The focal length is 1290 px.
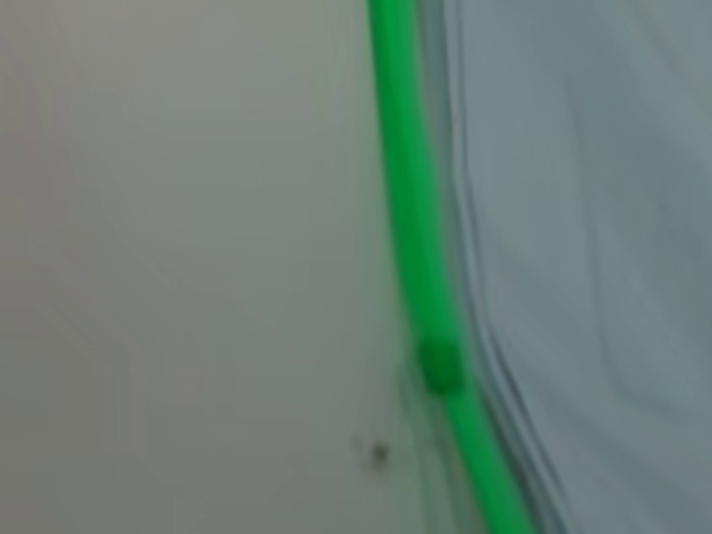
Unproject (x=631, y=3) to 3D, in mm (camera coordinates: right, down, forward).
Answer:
(91, -87, 417)

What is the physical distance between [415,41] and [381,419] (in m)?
0.110

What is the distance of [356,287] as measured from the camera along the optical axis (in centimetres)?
27.6

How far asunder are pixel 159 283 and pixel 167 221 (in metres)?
0.014

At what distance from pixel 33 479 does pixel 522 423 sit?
116 millimetres

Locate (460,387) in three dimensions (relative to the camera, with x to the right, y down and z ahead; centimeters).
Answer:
(2.3, 2.6, 28.2)

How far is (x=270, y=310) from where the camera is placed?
25.8 centimetres

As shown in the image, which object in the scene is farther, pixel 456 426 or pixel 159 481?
pixel 456 426

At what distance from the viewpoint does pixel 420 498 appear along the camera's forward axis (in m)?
0.261

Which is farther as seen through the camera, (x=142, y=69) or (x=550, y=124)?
(x=550, y=124)

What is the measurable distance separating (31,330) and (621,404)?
0.493ft

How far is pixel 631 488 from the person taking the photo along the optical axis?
30.3cm

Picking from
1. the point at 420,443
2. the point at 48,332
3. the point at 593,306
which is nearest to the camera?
the point at 48,332

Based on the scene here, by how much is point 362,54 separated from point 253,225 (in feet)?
0.225

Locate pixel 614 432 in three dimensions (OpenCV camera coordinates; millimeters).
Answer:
(62, 40, 308)

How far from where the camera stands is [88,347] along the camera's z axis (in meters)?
0.229

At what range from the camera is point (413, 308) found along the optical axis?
0.927ft

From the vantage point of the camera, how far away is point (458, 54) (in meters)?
0.336

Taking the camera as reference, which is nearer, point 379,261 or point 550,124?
point 379,261

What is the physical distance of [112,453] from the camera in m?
0.223

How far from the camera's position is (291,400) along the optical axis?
251mm

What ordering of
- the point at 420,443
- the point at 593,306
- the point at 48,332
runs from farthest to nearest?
the point at 593,306
the point at 420,443
the point at 48,332

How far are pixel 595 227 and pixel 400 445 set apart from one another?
105mm
